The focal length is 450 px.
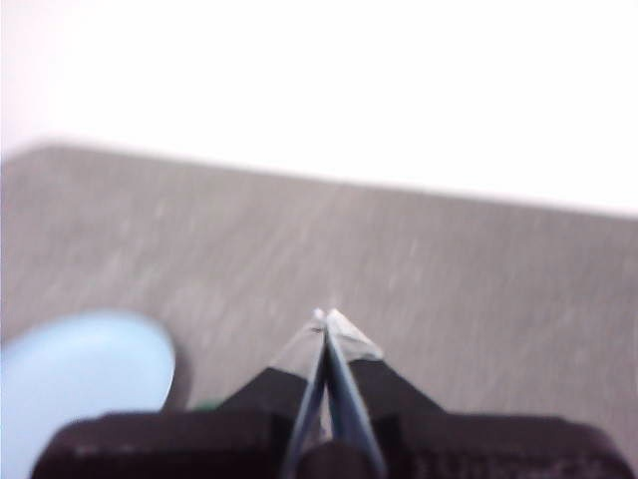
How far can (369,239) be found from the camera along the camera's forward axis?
66.9 cm

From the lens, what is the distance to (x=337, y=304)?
54.6cm

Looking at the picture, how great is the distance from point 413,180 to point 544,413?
18.78 inches

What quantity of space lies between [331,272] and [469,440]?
1.793ft

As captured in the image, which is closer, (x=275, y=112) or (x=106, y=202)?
(x=106, y=202)

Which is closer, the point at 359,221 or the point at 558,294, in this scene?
the point at 558,294

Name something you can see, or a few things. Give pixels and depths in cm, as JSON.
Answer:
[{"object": "plate", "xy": [81, 374], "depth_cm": 45.0}]

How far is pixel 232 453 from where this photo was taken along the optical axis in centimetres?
5.2

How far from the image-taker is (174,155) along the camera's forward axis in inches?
36.56

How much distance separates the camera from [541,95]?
67.4 centimetres

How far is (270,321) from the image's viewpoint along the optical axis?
521 millimetres

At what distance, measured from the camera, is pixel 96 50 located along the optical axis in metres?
0.86

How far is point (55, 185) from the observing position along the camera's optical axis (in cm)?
81.7

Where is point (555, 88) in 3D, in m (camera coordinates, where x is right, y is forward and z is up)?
(0.335, 0.663, 0.220)

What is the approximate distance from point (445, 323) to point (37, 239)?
1.937ft

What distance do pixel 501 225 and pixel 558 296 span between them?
0.569 ft

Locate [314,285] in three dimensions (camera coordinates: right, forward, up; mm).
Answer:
(-16, 576, -61)

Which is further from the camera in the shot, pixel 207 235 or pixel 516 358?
pixel 207 235
